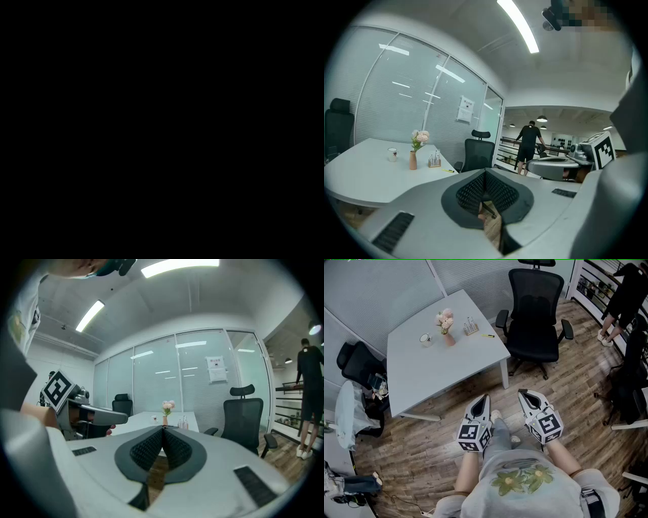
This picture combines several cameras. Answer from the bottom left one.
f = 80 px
Pixel (106,336) or the table @ (140,421), which one's closer?
Answer: Of pixel (106,336) and the table @ (140,421), the one nearer the lens is the table @ (140,421).
Could you figure out which of pixel (158,380) and pixel (135,321) is farther away?
Answer: Of the pair pixel (158,380) and pixel (135,321), the one farther out is pixel (135,321).
Does pixel (132,331) appear closer to the camera than pixel (183,347) in this picture? Reply YES or NO.
Answer: NO
If I drew a straight line from pixel (132,331) to the table @ (140,421), how long would it be? Round it.
Answer: The distance separating pixel (132,331) and the table @ (140,421) is roughly 2.6 m.
